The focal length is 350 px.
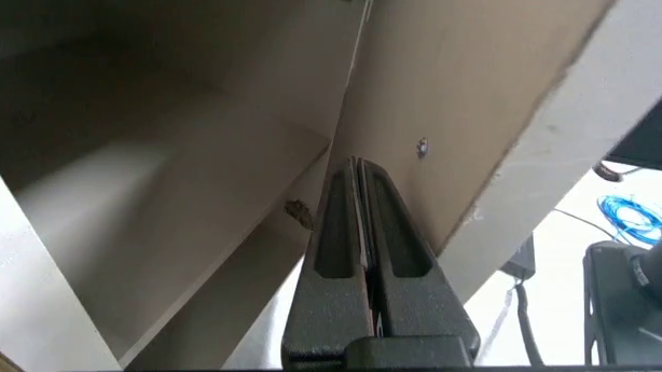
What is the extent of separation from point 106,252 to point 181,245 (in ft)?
0.213

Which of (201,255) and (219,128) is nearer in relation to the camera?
(201,255)

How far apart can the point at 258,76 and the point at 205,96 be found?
93 millimetres

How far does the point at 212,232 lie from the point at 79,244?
118mm

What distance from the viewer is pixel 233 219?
38.4 centimetres

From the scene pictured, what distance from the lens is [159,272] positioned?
1.045 ft

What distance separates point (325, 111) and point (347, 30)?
0.395 ft

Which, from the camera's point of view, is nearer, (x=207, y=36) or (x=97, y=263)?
(x=97, y=263)

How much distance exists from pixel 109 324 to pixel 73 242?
0.312 ft

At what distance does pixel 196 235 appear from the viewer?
0.357 metres

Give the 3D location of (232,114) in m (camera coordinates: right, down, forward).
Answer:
(-0.149, -0.107, 0.529)

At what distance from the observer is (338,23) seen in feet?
1.434

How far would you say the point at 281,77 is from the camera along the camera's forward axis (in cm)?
51.5

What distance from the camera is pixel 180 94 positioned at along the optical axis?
53.8 centimetres

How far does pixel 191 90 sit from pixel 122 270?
33.3cm

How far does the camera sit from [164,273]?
320 millimetres

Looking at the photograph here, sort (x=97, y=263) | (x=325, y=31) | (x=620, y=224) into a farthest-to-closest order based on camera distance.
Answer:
(x=620, y=224) → (x=325, y=31) → (x=97, y=263)

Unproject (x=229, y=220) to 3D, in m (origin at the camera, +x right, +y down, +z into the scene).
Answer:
(-0.111, 0.037, 0.381)

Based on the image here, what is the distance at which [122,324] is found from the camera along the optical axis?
27.9 cm

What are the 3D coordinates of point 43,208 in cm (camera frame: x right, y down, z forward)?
(-27.9, 2.2, 33.6)

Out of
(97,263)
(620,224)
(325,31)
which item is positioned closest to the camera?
(97,263)

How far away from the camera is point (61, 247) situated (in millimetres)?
312
